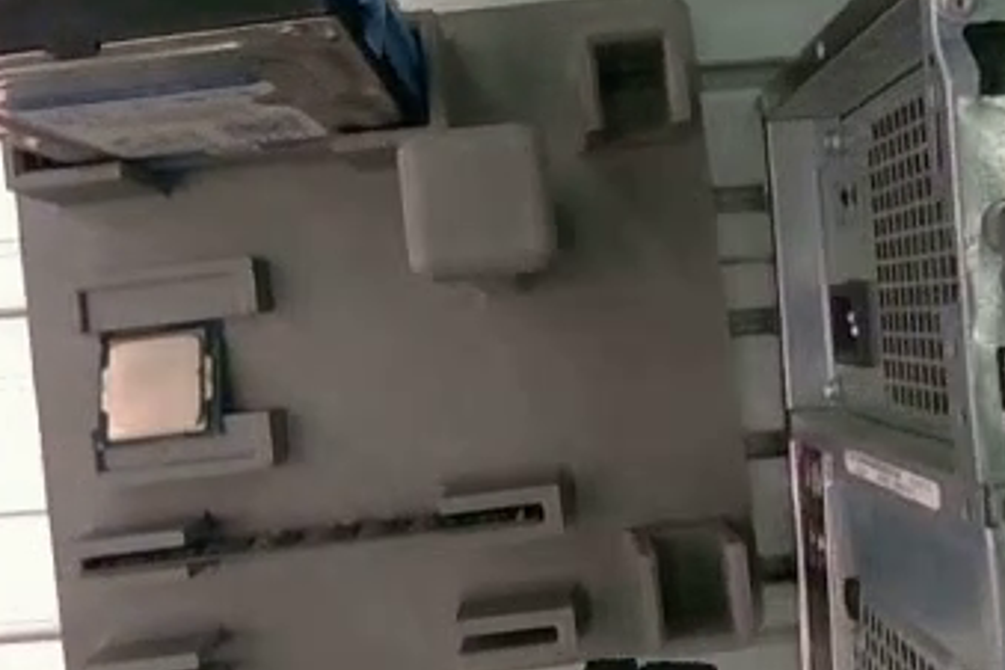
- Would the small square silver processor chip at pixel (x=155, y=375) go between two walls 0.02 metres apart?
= Nope
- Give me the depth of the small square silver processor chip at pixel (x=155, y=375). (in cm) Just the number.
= 35.7
